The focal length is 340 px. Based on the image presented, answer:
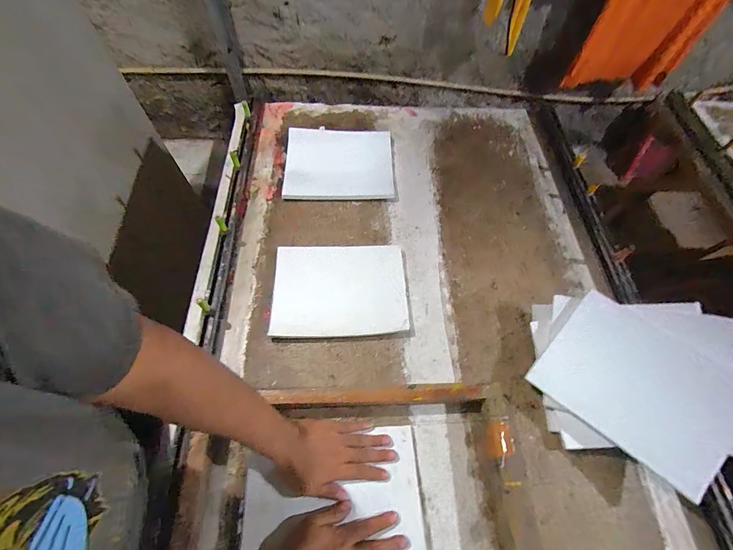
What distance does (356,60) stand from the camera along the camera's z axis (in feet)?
4.967

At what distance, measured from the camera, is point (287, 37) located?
1.372 metres

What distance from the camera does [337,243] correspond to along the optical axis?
755 millimetres

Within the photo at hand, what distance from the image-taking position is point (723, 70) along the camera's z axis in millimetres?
1526

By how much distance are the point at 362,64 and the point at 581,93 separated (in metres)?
1.010

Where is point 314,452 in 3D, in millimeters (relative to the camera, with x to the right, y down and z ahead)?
(-81, 278, 538)

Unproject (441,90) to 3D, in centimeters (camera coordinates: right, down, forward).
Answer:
(35.5, -87.7, 162.7)

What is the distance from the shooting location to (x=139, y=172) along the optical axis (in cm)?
111.3

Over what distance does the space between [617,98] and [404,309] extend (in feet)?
5.594

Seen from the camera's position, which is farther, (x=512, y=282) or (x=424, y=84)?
(x=424, y=84)

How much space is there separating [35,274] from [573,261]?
33.74 inches

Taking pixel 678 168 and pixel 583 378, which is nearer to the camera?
pixel 583 378

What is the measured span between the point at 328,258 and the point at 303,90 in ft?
3.841

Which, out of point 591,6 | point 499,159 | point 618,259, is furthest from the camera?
point 591,6

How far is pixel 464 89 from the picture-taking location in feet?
5.339

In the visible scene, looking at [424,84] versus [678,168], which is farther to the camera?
[424,84]

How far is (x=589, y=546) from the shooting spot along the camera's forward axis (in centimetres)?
52.1

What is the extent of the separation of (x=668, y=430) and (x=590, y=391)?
111 mm

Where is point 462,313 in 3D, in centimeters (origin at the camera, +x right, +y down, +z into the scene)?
(19.4, 7.8, 69.2)

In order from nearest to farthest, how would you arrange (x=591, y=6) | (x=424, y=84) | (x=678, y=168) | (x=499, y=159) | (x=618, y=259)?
(x=618, y=259) → (x=499, y=159) → (x=678, y=168) → (x=591, y=6) → (x=424, y=84)

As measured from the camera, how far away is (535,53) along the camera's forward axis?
4.819ft

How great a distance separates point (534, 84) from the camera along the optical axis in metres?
1.564

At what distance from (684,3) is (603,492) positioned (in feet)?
5.460
